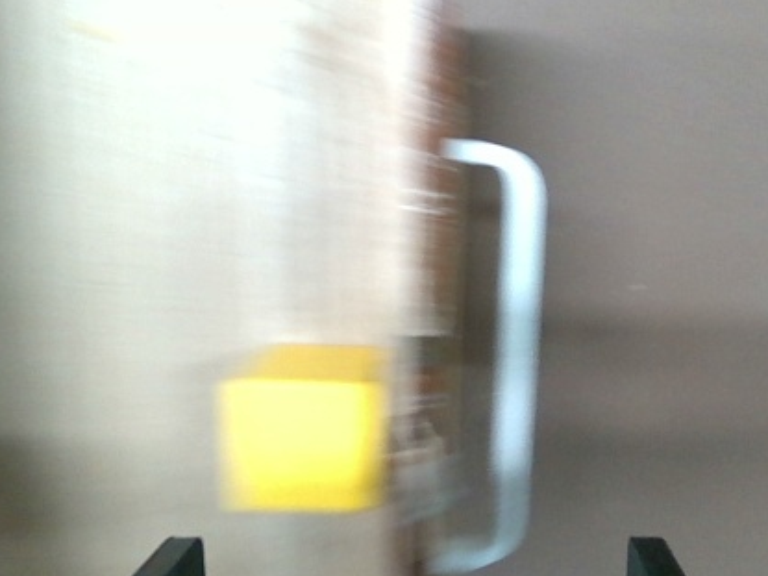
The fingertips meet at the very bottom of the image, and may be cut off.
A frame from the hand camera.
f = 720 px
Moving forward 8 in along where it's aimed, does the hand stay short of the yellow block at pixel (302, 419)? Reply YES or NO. NO
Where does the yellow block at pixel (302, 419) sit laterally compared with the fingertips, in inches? 1.8 in left
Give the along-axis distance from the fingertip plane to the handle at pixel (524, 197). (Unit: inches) roughly 9.5 in
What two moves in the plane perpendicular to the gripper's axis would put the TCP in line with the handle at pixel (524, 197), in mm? 44 mm right / 94 mm up
